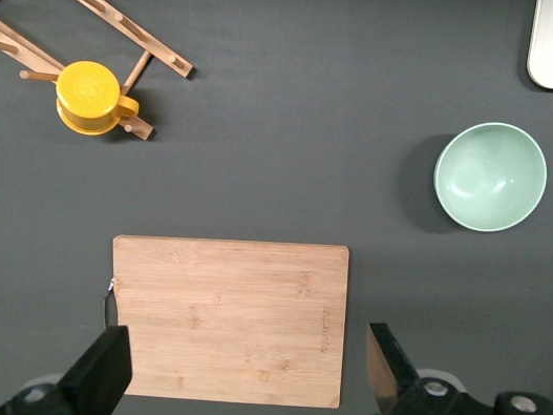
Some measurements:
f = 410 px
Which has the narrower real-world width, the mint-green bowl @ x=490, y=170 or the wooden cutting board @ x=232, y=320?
mint-green bowl
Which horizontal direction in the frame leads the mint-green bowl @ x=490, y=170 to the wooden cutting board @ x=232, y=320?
left
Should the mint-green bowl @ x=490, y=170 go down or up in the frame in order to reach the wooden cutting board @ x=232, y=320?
down
